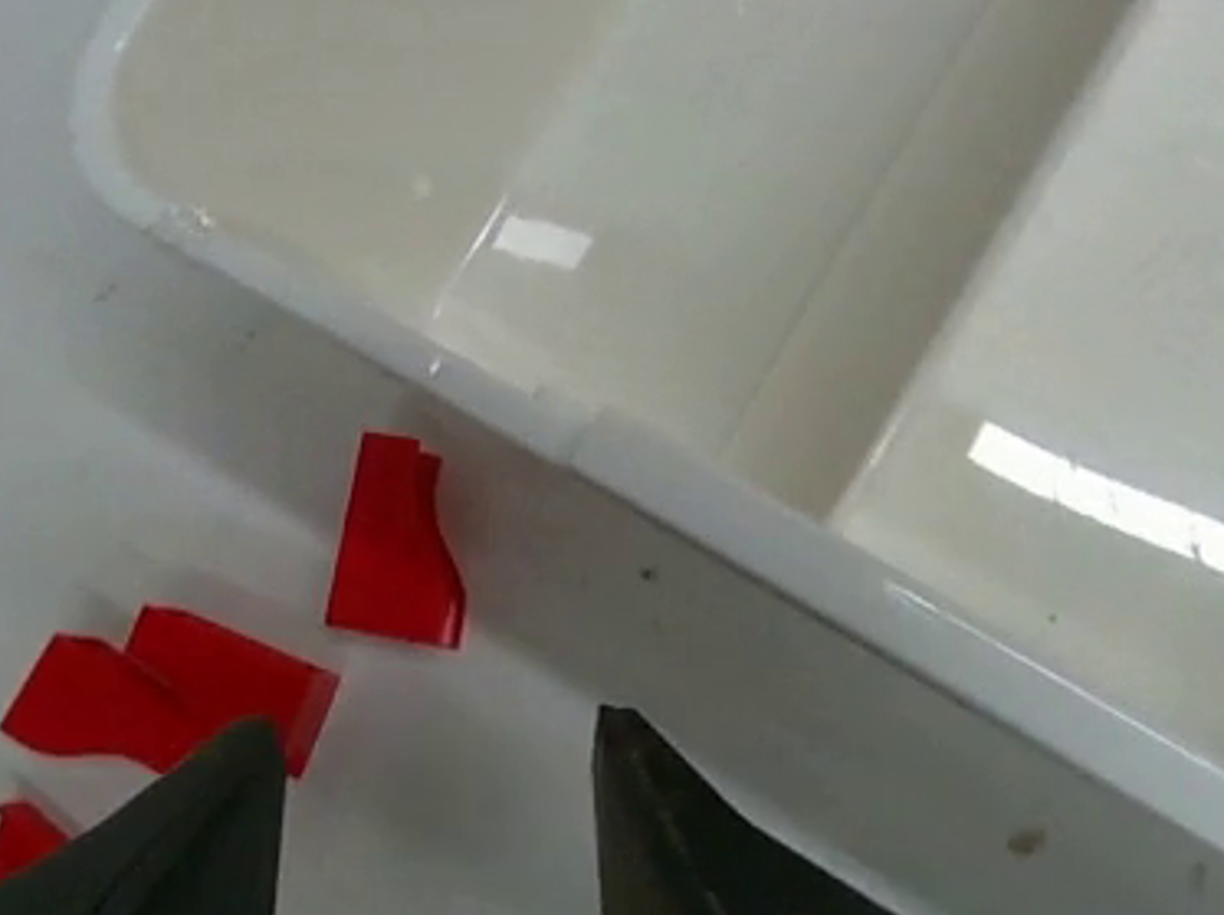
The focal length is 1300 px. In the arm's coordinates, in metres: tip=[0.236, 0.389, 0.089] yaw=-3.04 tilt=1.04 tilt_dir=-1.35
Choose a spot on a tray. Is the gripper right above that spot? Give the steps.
Tray: at (739, 555)
Going straight down, the gripper lands at: (529, 752)
Error right in the image: about 0.035 m
Error up in the image: about 0.015 m
Image right, in the arm's axes = (cos(yaw), sin(yaw)) = (cos(-3.04), sin(-3.04)) = (-0.995, -0.101)
Image up, in the arm's axes = (-sin(yaw), cos(yaw)) = (0.101, -0.995)
Move = error right * image right + error up * image up = 0.035 * (-0.995, -0.101) + 0.015 * (0.101, -0.995) = (-0.033, -0.018) m
Target = tip + move = (0.236, 0.389) + (-0.033, -0.018) = (0.203, 0.371) m
Length of the move = sqrt((-0.033)^2 + (-0.018)^2) = 0.038 m
Lined up (within 0.02 m)? 0.038 >= 0.02, so no
